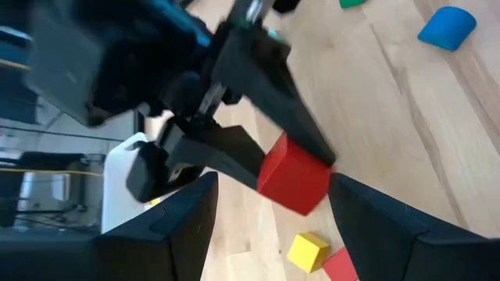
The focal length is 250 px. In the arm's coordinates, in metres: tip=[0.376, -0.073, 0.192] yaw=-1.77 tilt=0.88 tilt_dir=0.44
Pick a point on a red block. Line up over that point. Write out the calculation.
Red block: at (294, 175)
Spot straight below the gripper: (297, 192)
Error right in the image ~ 0.001 m
Error up in the image ~ 0.008 m
Image right, in the arm's axes = (cos(yaw), sin(yaw)) = (cos(-1.77), sin(-1.77)) = (-0.198, -0.980)
Image up, in the arm's axes = (-sin(yaw), cos(yaw)) = (0.980, -0.198)
Move = error right * image right + error up * image up = 0.001 * (-0.198, -0.980) + 0.008 * (0.980, -0.198) = (0.008, -0.003) m
New position = tip + move = (0.376, -0.073) + (0.008, -0.003) = (0.384, -0.076) m
Distance to move = sqrt(0.008**2 + (-0.003)**2) = 0.009 m
Lined up to begin with (within 0.02 m)? 0.009 < 0.02, so yes
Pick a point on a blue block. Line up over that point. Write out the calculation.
Blue block: at (450, 26)
Spot straight below the gripper: (297, 192)
Error right in the image ~ 0.097 m
Error up in the image ~ 0.163 m
Image right, in the arm's axes = (cos(yaw), sin(yaw)) = (cos(-1.77), sin(-1.77)) = (-0.198, -0.980)
Image up, in the arm's axes = (-sin(yaw), cos(yaw)) = (0.980, -0.198)
Move = error right * image right + error up * image up = 0.097 * (-0.198, -0.980) + 0.163 * (0.980, -0.198) = (0.141, -0.127) m
New position = tip + move = (0.376, -0.073) + (0.141, -0.127) = (0.517, -0.200) m
Distance to move = sqrt(0.141**2 + (-0.127)**2) = 0.190 m
Lined up to begin with (within 0.02 m)? 0.190 >= 0.02, so no
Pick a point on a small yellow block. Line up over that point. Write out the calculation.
Small yellow block: at (308, 253)
Spot straight below the gripper: (297, 192)
Error right in the image ~ -0.066 m (measured in the arm's xy plane; from this camera angle, the point appears right of the landing spot)
Error up in the image ~ -0.043 m
Image right, in the arm's axes = (cos(yaw), sin(yaw)) = (cos(-1.77), sin(-1.77)) = (-0.198, -0.980)
Image up, in the arm's axes = (-sin(yaw), cos(yaw)) = (0.980, -0.198)
Move = error right * image right + error up * image up = -0.066 * (-0.198, -0.980) + (-0.043) * (0.980, -0.198) = (-0.029, 0.073) m
New position = tip + move = (0.376, -0.073) + (-0.029, 0.073) = (0.347, 0.000) m
Distance to move = sqrt((-0.029)**2 + 0.073**2) = 0.079 m
Lined up to begin with (within 0.02 m)? 0.079 >= 0.02, so no
